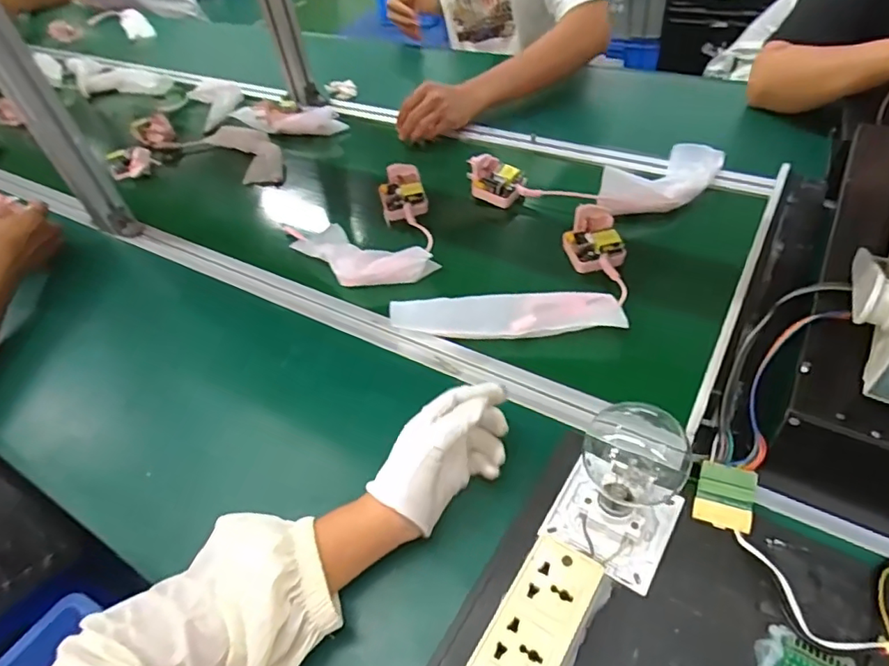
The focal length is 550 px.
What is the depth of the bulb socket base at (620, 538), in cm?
42.9
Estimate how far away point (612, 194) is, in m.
0.73
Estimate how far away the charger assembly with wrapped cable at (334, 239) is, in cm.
73.4
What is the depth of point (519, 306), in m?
0.62
